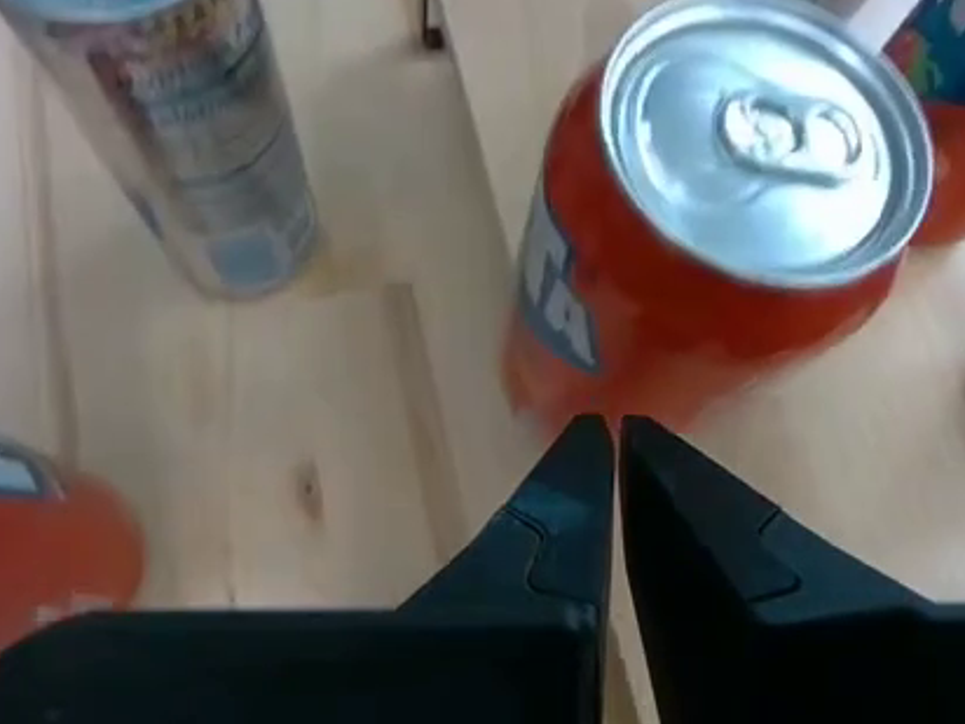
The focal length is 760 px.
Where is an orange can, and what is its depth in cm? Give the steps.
Pixel: (724, 214)
Endpoints: (536, 180), (894, 273)
Span in the image = sqrt((894 - 536)^2 + (273 - 180)^2) = 370 px
Actual span ≈ 5.8 cm
Depth = focal length * actual span / span in the image = 760 * 5.8 / 370 = 11.9 cm
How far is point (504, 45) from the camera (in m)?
0.270
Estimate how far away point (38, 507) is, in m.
0.169
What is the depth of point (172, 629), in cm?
3.5
